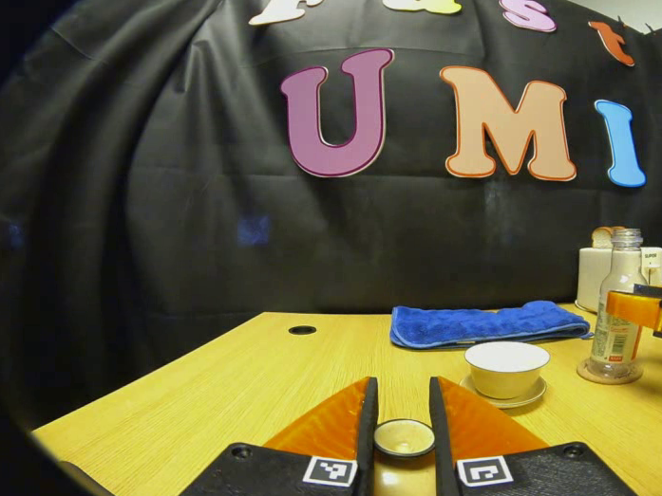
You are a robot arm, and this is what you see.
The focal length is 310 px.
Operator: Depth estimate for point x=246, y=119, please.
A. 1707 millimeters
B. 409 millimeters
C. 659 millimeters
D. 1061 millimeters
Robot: C
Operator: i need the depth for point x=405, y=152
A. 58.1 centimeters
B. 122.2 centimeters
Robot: A
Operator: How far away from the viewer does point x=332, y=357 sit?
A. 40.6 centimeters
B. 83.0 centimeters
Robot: A
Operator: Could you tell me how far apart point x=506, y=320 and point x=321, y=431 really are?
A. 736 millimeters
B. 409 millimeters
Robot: B
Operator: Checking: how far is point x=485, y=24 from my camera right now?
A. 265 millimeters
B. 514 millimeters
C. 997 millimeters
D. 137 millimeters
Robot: B
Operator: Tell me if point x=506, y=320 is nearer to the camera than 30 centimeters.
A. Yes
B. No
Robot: B
